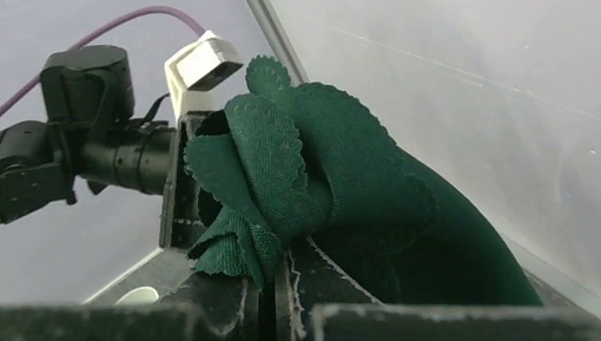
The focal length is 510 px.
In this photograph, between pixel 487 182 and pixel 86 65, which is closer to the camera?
pixel 86 65

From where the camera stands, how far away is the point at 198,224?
0.38 meters

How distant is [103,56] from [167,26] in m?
0.46

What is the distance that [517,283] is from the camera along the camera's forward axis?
0.17 m

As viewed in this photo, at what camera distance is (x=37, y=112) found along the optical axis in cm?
79.9

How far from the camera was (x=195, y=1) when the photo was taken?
841 mm

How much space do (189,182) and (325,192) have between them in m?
0.27

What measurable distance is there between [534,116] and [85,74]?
0.38m

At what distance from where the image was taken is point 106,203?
920 millimetres

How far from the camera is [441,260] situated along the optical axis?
0.513 ft

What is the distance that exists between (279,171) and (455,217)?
0.227 feet

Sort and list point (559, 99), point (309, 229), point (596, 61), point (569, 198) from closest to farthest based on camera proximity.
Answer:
point (309, 229) < point (596, 61) < point (559, 99) < point (569, 198)

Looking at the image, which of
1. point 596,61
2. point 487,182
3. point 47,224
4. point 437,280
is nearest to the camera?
point 437,280

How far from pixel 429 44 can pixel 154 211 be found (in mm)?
643

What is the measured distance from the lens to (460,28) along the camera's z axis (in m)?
0.47

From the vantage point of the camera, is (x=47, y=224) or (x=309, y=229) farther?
(x=47, y=224)

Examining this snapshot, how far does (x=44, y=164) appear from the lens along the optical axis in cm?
41.4

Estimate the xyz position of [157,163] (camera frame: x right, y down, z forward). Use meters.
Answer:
(-0.118, -0.006, 0.414)

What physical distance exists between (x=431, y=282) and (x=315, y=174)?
0.06 metres

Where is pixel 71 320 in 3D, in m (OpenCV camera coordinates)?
(-0.015, 0.010, 0.033)

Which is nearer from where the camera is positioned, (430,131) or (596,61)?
(596,61)

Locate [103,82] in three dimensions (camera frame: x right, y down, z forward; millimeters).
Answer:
(-158, -70, 396)

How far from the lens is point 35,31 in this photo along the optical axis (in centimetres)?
75.2
